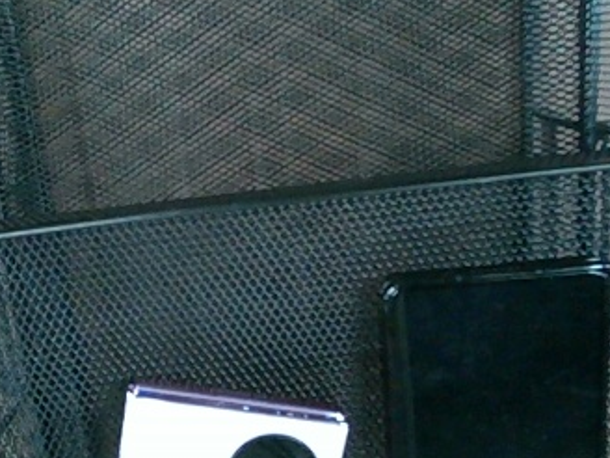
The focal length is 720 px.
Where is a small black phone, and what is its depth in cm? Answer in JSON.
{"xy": [493, 350], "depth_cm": 23.6}
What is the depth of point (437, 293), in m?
0.234
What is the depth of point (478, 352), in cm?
23.7
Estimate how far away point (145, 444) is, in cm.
24.4
